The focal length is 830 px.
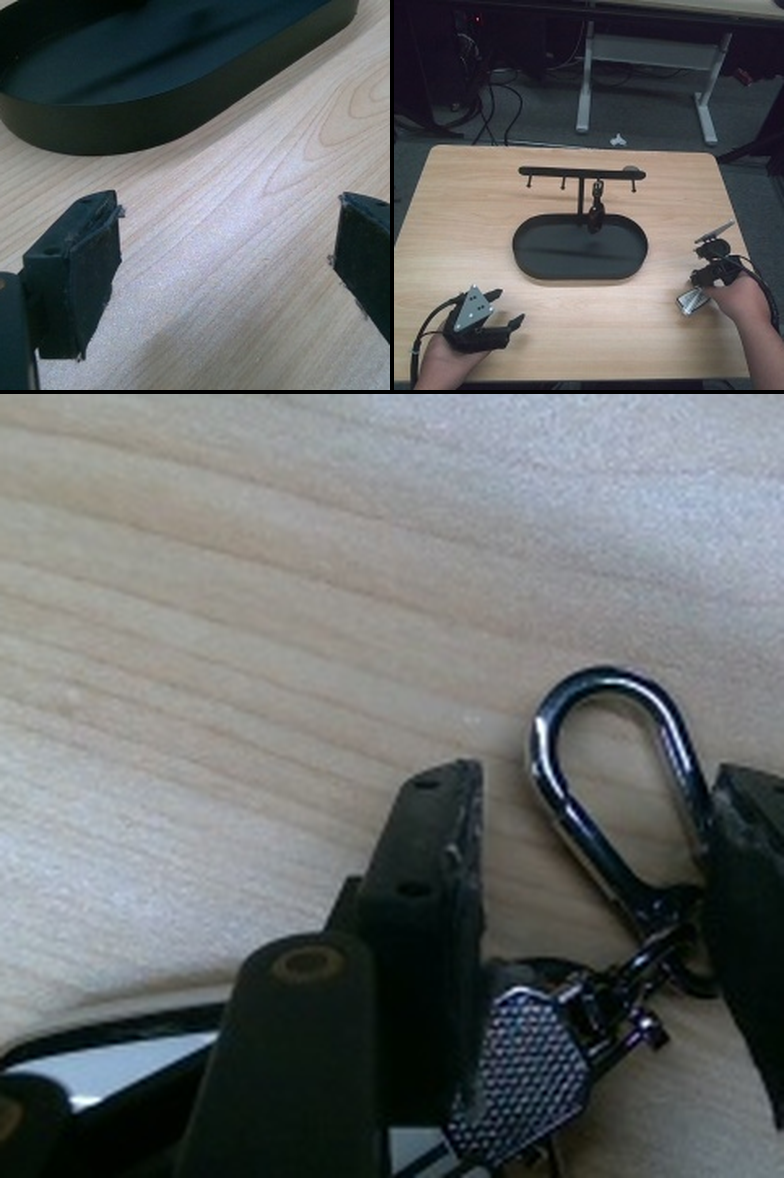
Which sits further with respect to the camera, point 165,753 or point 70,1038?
point 165,753

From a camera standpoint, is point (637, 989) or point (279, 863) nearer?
point (637, 989)

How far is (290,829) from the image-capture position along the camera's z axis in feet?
0.376

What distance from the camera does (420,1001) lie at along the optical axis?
0.237ft

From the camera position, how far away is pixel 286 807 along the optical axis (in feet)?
0.376

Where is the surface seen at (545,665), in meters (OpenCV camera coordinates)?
(0.021, -0.016, 0.109)

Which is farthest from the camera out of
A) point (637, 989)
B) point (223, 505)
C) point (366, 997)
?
point (223, 505)

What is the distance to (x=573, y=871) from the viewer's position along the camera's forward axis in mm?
109

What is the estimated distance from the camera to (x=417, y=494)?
4.35 inches

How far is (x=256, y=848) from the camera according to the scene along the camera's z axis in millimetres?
115

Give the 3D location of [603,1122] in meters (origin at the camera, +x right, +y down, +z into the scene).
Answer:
(0.029, 0.047, 0.111)

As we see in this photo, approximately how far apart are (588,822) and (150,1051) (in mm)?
58

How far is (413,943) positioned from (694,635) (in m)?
0.062

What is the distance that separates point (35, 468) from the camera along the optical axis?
0.383 ft

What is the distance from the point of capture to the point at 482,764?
11.0 centimetres

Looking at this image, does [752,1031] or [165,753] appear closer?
[752,1031]

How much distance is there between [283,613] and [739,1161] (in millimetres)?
98

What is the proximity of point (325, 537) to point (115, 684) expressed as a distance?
0.034 meters

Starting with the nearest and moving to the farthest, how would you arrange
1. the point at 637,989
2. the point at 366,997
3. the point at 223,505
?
1. the point at 366,997
2. the point at 637,989
3. the point at 223,505

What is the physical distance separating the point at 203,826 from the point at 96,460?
0.049 m

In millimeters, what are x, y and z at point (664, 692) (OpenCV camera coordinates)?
(36, -12, 106)

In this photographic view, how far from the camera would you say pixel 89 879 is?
0.118 metres

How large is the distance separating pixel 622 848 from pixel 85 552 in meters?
0.081
